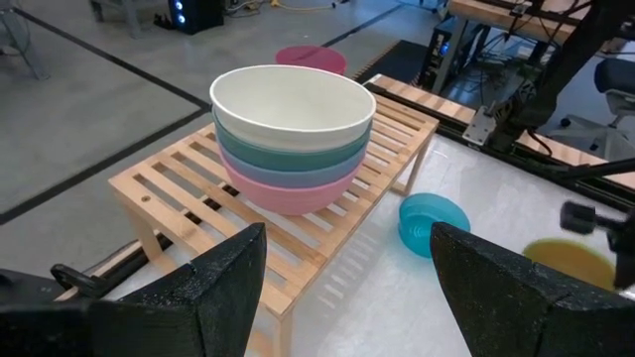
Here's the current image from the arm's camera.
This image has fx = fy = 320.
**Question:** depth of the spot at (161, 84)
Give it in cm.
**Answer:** 256.6 cm

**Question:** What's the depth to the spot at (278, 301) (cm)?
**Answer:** 27.7 cm

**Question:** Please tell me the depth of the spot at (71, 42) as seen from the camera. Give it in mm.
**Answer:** 2947 mm

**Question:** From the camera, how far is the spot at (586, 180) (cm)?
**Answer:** 71.3 cm

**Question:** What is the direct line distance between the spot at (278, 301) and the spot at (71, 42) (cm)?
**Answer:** 377.5 cm

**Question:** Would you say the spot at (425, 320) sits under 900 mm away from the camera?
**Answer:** Yes

